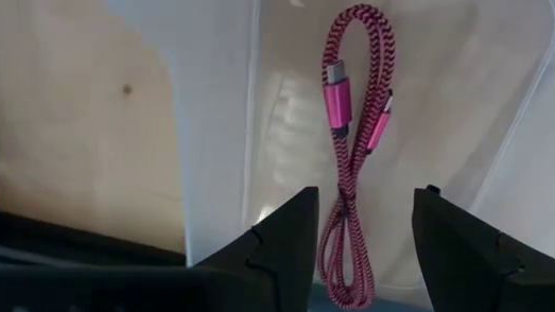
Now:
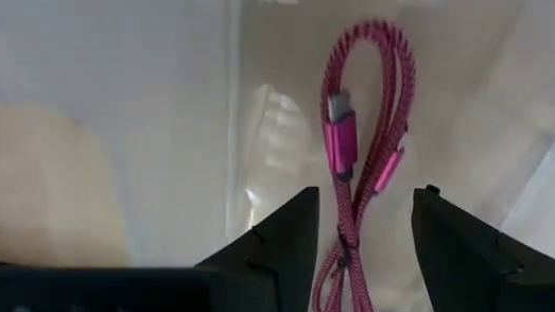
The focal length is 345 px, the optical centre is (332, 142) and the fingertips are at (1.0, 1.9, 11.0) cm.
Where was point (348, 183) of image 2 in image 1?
[345, 139]
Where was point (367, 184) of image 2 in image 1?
[361, 142]
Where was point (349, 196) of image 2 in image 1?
[346, 152]
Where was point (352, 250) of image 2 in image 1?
[350, 202]
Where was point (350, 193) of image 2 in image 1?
[347, 149]
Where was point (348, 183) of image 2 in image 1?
[345, 139]
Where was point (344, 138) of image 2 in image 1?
[340, 98]
